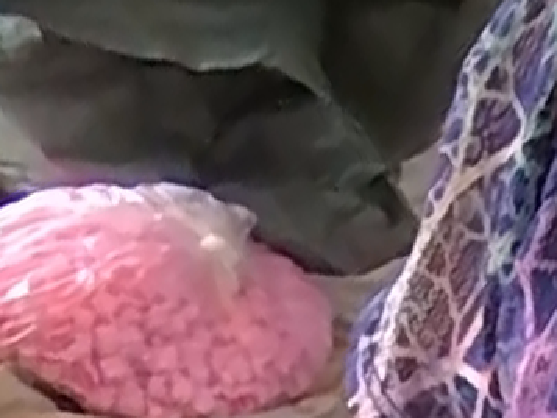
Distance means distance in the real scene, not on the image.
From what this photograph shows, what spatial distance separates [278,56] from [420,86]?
116 millimetres

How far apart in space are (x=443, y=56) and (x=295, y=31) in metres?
0.114

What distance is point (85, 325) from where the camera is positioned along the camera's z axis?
720mm

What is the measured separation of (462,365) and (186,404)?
0.435m

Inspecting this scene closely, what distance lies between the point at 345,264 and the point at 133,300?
32.7 centimetres

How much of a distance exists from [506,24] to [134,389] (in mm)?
475

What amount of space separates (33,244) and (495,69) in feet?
1.765

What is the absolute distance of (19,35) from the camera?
0.945 metres

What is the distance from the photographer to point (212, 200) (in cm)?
88.6

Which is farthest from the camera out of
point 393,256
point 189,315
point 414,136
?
point 393,256

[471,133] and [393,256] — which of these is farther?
[393,256]

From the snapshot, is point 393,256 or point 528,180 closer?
point 528,180

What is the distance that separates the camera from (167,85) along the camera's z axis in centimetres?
106.8

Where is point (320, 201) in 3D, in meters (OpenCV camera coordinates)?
(0.037, -0.006, 1.032)

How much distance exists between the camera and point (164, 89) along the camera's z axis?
1061mm

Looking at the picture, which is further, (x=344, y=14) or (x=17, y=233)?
(x=344, y=14)

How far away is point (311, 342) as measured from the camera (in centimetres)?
84.9

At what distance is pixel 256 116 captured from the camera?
103.5 cm

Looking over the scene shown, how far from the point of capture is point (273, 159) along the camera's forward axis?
3.342 feet

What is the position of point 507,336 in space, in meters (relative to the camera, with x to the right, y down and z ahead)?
(0.057, 0.032, 0.294)

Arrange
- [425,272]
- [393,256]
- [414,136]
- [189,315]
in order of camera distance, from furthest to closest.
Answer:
[393,256], [414,136], [189,315], [425,272]

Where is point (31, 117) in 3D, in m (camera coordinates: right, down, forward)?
(-0.199, -0.074, 0.960)

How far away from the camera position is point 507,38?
304mm
